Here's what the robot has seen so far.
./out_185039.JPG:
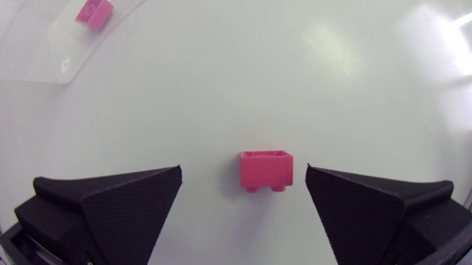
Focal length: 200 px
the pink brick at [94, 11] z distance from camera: 5.0 inches
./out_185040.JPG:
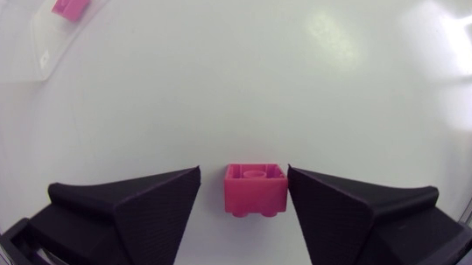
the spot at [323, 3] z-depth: 4.5 inches
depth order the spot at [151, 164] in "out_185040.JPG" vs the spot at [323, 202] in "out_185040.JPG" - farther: the spot at [151, 164] in "out_185040.JPG"
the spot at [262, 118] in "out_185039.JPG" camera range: 5.8 inches
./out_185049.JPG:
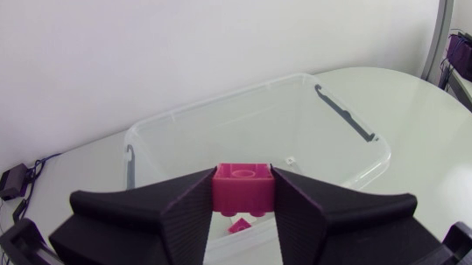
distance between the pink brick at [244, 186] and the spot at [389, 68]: 42.3 inches
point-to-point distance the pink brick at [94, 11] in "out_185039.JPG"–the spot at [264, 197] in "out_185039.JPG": 9.0 inches
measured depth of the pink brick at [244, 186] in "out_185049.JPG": 3.7 inches
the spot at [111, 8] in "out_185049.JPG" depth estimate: 12.4 inches
